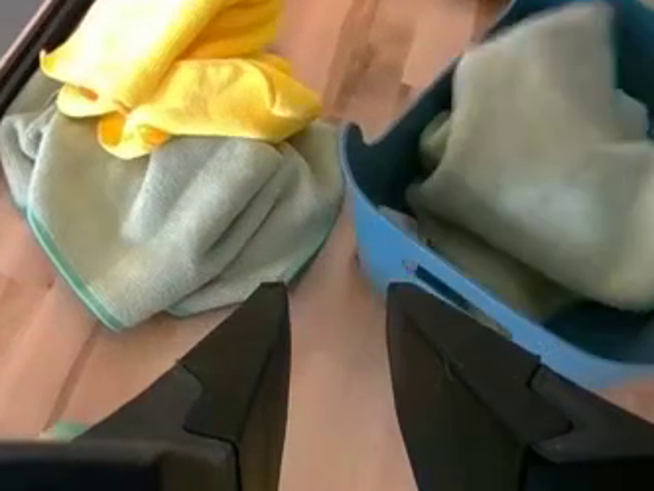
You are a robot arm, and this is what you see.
Question: Hey, is the hand aimed at the bright yellow microfiber towel @ (164, 66) to within about 40 mm?
Answer: no

Question: How big is the sideways gap from the hand to the pale green towel @ (554, 184), and which way?
Answer: right by 137 mm

Question: Tell me whether the jaws would still fall short of the pale green towel @ (554, 184) once pushed 100 mm along their axis.
Answer: yes

